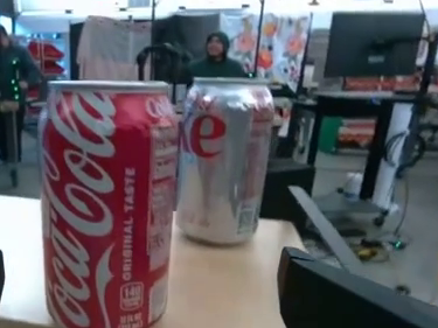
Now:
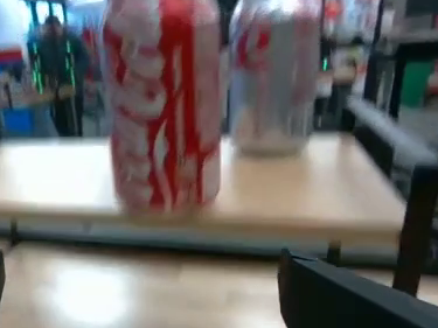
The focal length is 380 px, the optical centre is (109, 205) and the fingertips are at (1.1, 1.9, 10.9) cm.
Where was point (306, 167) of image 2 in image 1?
[253, 263]
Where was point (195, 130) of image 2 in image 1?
[145, 253]
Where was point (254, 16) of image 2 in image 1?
[209, 105]
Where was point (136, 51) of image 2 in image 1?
[81, 161]
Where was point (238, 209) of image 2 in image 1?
out of view
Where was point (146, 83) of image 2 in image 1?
[91, 199]
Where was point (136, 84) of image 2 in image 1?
[79, 198]
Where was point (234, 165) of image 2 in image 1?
[178, 250]
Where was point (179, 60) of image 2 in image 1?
[132, 178]
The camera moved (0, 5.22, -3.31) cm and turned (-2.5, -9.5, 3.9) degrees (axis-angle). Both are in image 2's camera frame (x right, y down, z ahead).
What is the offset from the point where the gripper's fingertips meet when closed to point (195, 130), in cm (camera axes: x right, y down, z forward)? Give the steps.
Match in image 1: (145, 253)
Lens distortion: small
Without the rotation = (145, 253) rotated by (2.5, 9.5, -3.9) degrees = (213, 233)
Shift in y = 233 - 130 = 103 px
Pixels from centre = 233 - 205 = 28 px
Depth = (focal length × move down - pixels from centre × move ahead) / shift = (380 × 5.22 - 28 × (-3.31)) / 103 = (1983.6 - (-92.68)) / 103 = 2076.28 / 103 = 20.2 cm
Right of the camera = (x - centre x) × depth / focal length = (195 - 109) × 20.2 / 380 = 4.6 cm
Down from the camera = (y - centre y) × depth / focal length = (130 - 205) × 20.2 / 380 = -4.0 cm
From the fingertips = (right, down, depth) - fingertips = (4.6, -4.0, 20.2) - (1.1, 1.9, 10.9) = (3.5, -5.9, 9.3) cm
Between the fingers? no
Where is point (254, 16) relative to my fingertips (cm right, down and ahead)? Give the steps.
Match in image 1: (209, 105)
Lens distortion: small
Without the rotation = (209, 105) rotated by (2.5, 9.5, -3.9) degrees = (274, 71)
Shift in y = 71 - 16 = 55 px
Pixels from centre = 71 - 205 = -134 px
Depth = (focal length × move down - pixels from centre × move ahead) / shift = (380 × 5.22 - (-134) × (-3.31)) / 55 = (1983.6 - 443.54) / 55 = 1540.06 / 55 = 28.0 cm
Right of the camera ≈ 10.8 cm
Down from the camera ≈ -14.1 cm
From the fingertips = (right, down, depth) - fingertips = (10.8, -14.1, 28.0) - (1.1, 1.9, 10.9) = (9.7, -16.0, 17.1) cm
Between the fingers? no
